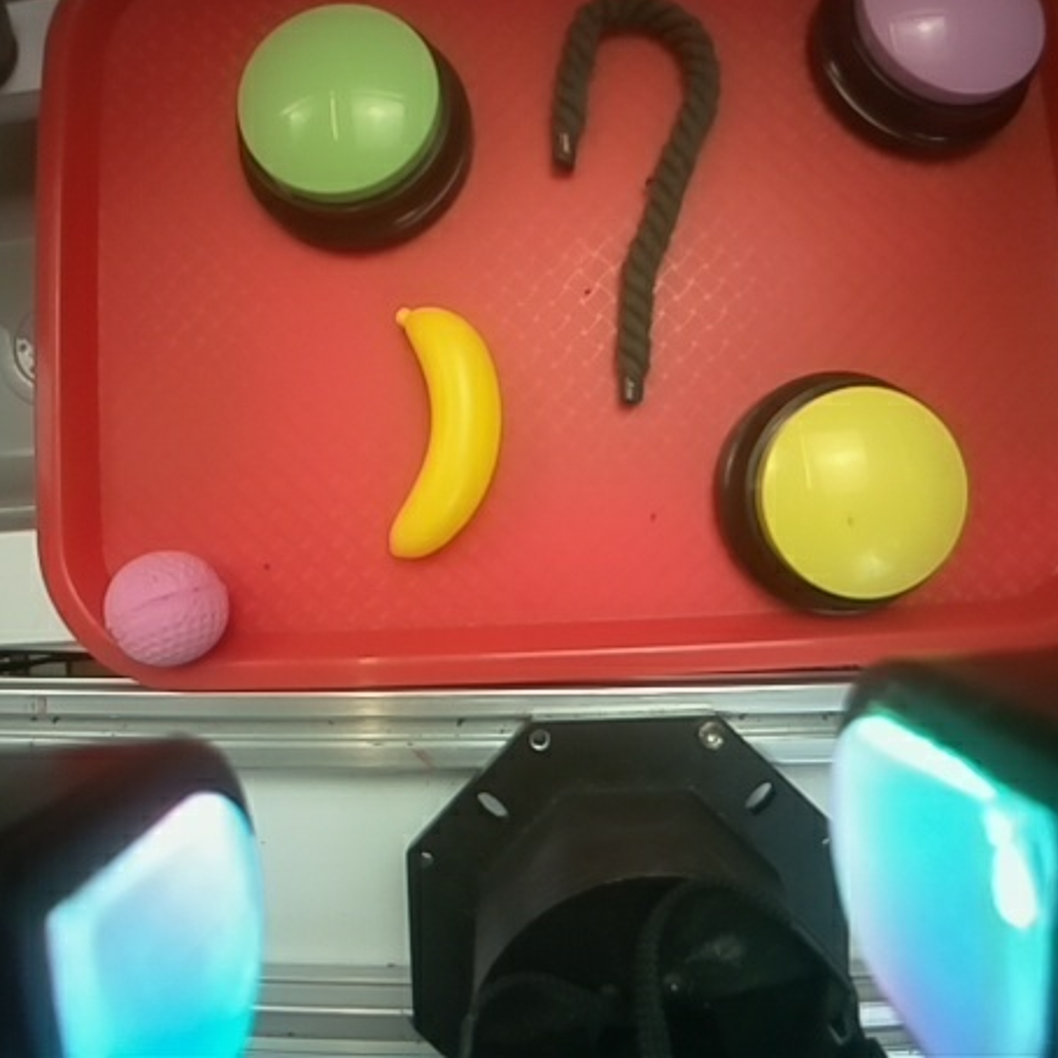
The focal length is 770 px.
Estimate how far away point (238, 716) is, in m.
0.274
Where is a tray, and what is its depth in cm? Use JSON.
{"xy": [80, 290], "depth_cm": 27.5}
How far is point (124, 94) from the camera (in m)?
0.285
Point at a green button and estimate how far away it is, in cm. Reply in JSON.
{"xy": [350, 110], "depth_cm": 25.1}
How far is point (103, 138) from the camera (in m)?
0.284
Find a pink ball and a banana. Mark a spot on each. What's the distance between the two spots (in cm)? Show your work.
Pink ball: pixel (166, 607), depth ≈ 25.2 cm
Banana: pixel (446, 429), depth ≈ 26.4 cm
Difference across the image ≈ 11.0 cm
Depth difference = 26.4 − 25.2 = 1.2 cm
Distance = √(difference across the image² + depth difference²) = √(11.0² + 1.2²) = 11.1 cm
